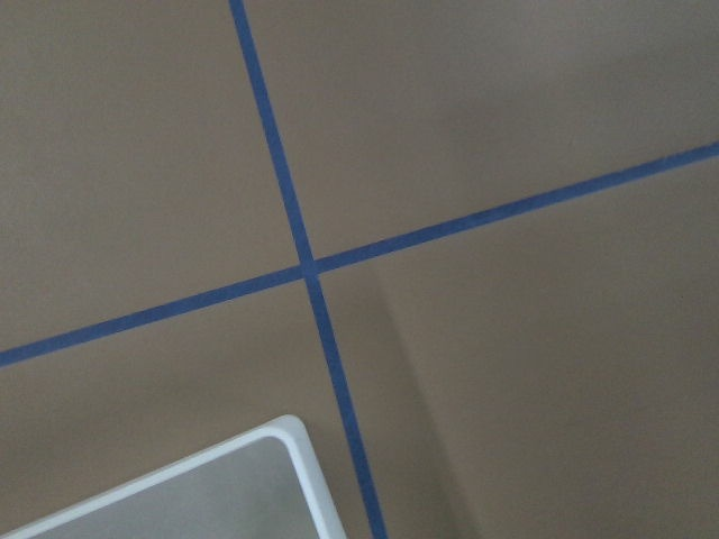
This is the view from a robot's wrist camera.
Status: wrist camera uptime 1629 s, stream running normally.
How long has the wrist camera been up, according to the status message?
The wrist camera has been up for 1629 s.
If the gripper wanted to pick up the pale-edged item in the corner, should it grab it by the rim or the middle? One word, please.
Rim
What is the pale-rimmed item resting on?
It is resting on a brownish surface marked with blue lines.
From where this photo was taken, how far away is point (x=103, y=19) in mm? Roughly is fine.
About 378 mm.
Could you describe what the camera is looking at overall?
The view shows a plain brownish surface crossed by two blue lines that meet near the middle. In the lower left corner, part of a grey object with a pale, rounded rim is visible. The rest of the surface looks empty.
